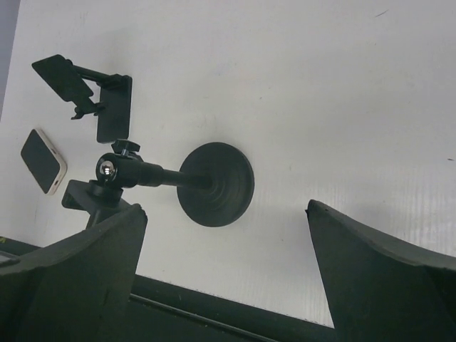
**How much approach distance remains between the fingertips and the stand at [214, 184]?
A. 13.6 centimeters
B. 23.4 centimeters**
A

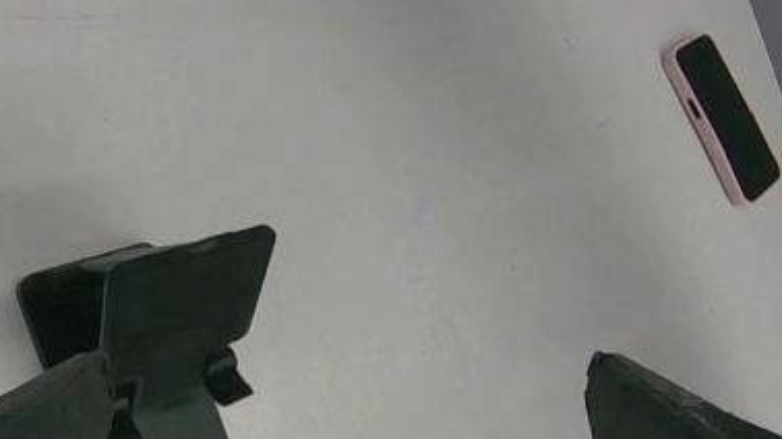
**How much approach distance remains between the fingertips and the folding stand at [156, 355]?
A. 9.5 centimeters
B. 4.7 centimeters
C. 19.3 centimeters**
A

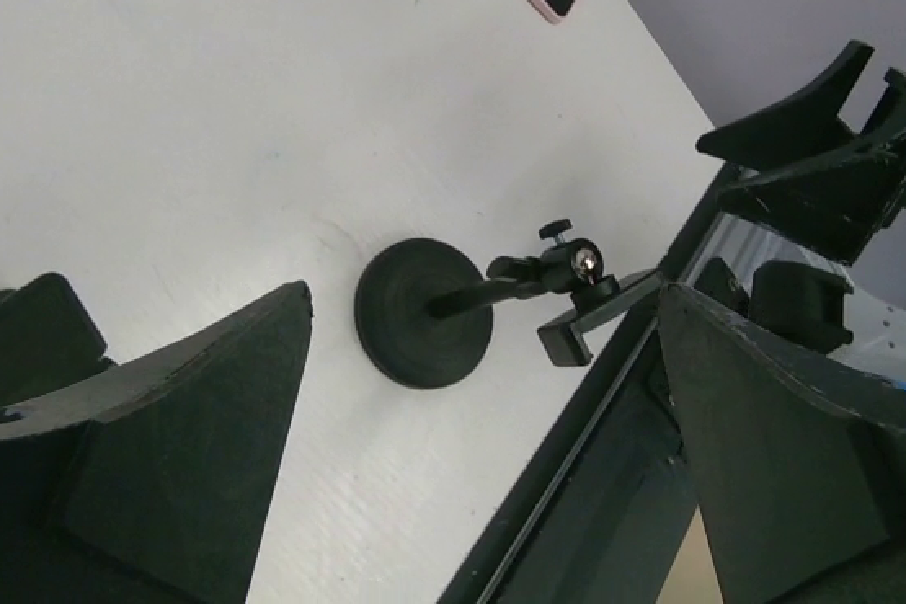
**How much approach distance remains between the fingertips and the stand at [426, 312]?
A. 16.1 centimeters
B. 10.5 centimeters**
A

